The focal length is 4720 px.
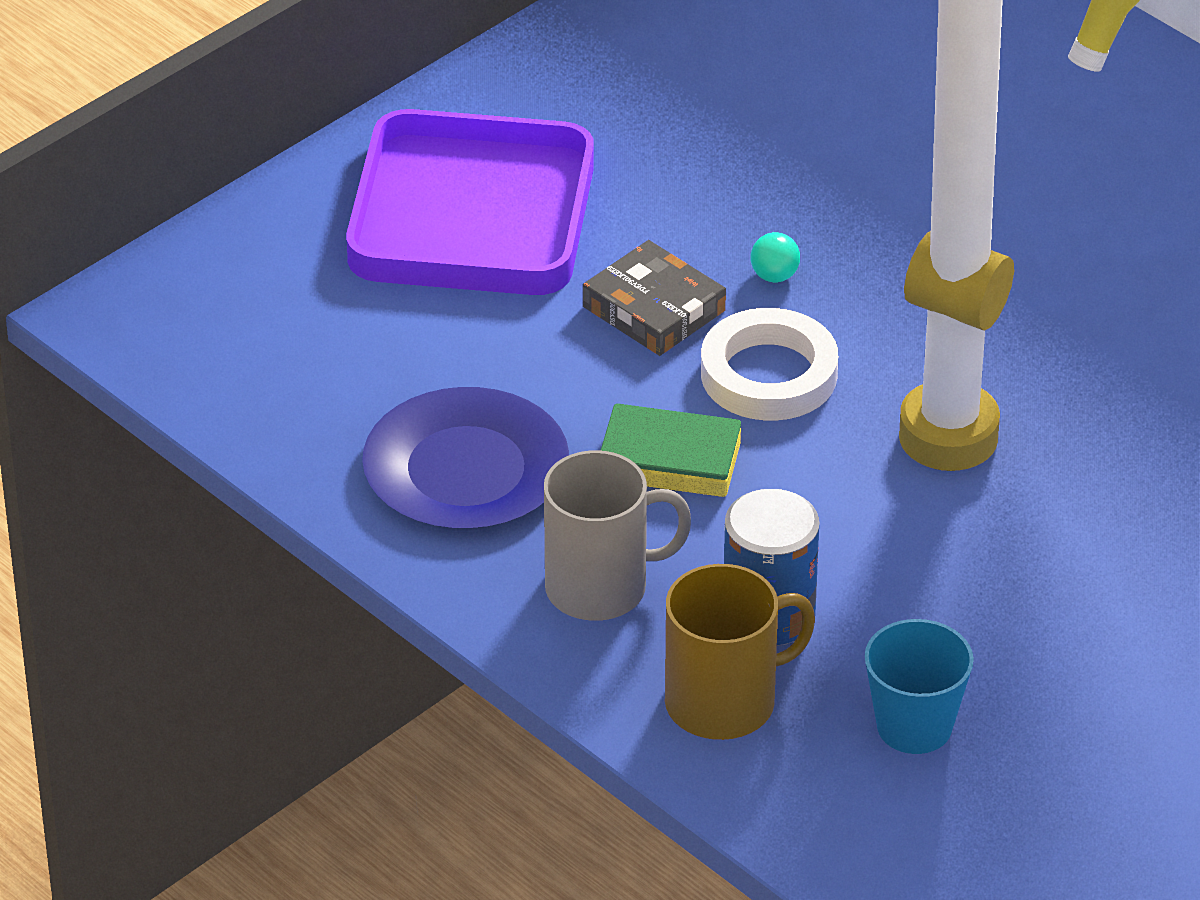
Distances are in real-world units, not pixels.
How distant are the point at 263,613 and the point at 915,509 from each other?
0.90 meters

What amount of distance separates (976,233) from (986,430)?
21.3cm

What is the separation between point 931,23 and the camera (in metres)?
4.33

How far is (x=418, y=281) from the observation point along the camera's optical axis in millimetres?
4062

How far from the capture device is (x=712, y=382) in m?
3.95

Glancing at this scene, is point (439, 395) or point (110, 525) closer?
point (439, 395)

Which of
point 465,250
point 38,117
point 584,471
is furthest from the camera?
point 38,117

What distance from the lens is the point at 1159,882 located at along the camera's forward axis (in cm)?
356.4

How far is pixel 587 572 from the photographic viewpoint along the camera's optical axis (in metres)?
3.73

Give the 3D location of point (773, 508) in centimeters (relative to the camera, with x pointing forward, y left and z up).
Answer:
(370.3, -13.6, -4.6)

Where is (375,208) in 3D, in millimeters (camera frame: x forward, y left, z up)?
(4136, 197, 212)

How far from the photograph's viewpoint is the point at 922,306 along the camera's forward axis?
380.5 cm

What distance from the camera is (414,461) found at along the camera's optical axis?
3898 millimetres

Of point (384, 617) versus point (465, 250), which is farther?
point (465, 250)

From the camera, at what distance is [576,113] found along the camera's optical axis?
423.7 cm

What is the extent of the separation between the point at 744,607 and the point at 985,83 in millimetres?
448

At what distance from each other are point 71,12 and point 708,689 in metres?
2.28
